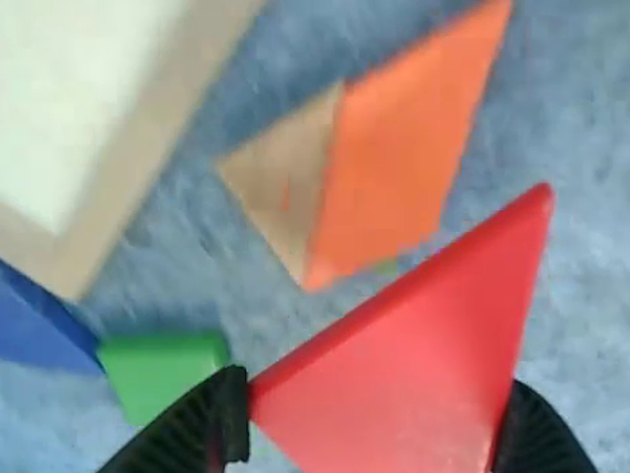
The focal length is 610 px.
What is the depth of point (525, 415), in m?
0.11
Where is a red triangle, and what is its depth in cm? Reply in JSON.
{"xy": [387, 406], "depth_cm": 11.2}
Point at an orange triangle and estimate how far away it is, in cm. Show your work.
Position in the image: (405, 119)
Opposite edges: (337, 116), (459, 158)
Size in pixels = √((459 - 337)² + (158 - 116)²) = 129 px
True size ≈ 2.6 cm
Distance = focal length × true size / size in pixels = 610 × 2.6 / 129 = 12.3 cm
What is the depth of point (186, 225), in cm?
15.1
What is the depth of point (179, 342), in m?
0.17
